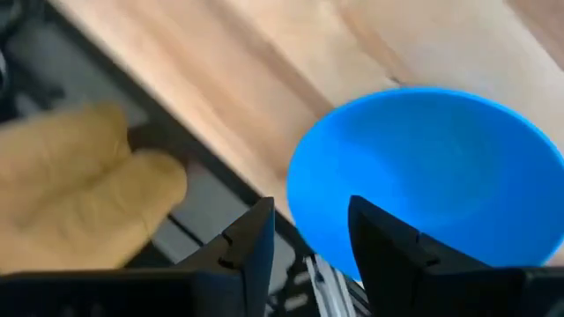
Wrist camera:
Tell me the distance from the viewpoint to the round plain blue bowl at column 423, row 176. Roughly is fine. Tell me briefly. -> Approximately 18 cm.
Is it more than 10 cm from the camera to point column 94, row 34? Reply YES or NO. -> YES.
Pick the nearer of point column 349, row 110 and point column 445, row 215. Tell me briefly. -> Point column 349, row 110 sits closer.
